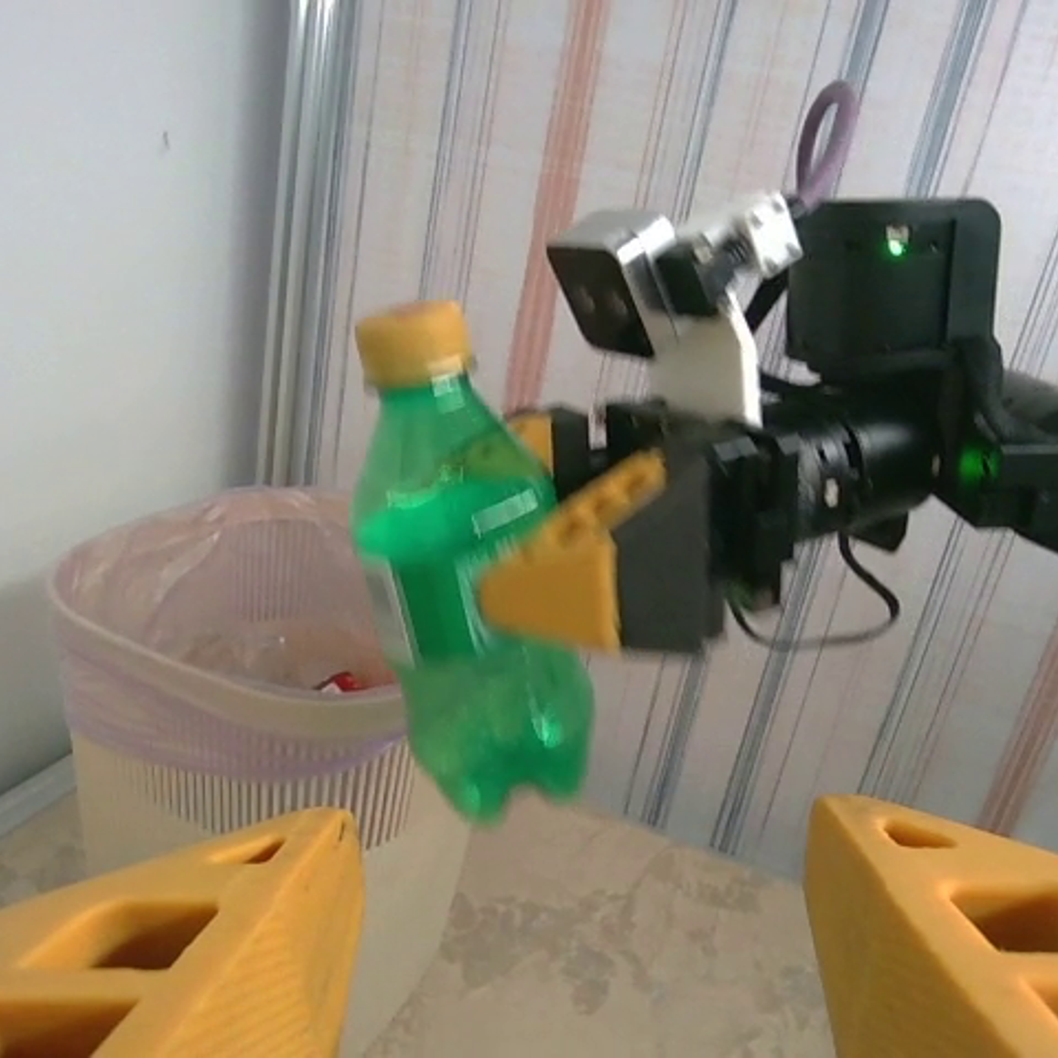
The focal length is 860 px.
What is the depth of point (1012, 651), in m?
0.737
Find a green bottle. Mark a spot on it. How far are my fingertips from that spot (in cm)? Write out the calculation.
Where the fingertips would meet: at (576, 837), depth ≈ 9.4 cm
Green bottle: at (452, 490), depth ≈ 24.1 cm
Ahead = object depth - fingertip depth = 24.1 - 9.4 = 14.7 cm
Right of the fingertips ≈ -3.3 cm
Down from the fingertips ≈ -4.3 cm
Distance = sqrt(ahead^2 + right^2 + down^2) = sqrt(14.7^2 + (-3.3)^2 + (-4.3)^2) = 15.7 cm
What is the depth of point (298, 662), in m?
0.677
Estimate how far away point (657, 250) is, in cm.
25.8
